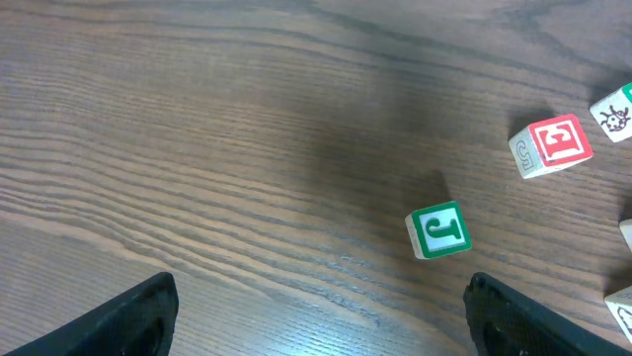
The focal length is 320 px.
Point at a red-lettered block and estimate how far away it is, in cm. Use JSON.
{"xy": [549, 146], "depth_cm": 19.8}
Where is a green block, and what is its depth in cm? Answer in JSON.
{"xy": [435, 222], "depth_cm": 19.7}
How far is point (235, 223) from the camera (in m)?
0.244
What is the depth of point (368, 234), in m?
0.229
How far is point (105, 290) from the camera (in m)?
0.246
